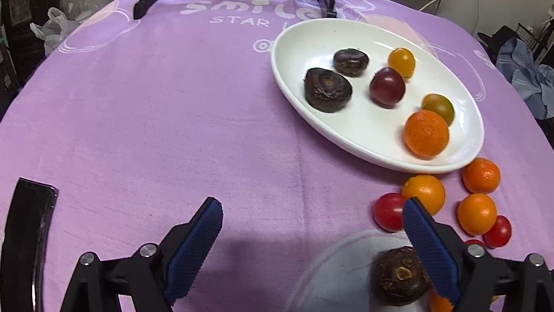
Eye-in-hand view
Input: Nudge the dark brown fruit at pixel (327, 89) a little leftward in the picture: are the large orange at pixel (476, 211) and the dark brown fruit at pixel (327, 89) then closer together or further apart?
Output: further apart
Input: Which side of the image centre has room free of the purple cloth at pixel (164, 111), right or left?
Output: right
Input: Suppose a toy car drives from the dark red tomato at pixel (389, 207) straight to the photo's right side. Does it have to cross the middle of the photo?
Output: no
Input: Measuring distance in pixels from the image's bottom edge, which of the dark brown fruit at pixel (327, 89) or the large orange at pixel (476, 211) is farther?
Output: the dark brown fruit
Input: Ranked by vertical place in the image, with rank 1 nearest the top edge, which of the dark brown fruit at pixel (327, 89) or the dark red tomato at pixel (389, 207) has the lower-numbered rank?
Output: the dark brown fruit
